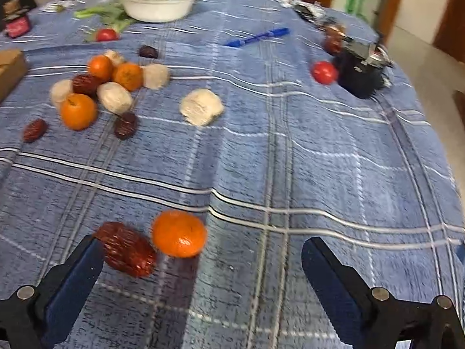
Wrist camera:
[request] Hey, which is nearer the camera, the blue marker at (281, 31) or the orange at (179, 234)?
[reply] Pretty sure it's the orange.
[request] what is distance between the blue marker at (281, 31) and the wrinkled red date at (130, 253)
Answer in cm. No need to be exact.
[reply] Just about 39 centimetres.
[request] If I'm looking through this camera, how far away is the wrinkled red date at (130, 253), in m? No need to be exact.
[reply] About 0.14 metres.
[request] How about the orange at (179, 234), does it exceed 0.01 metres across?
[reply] Yes
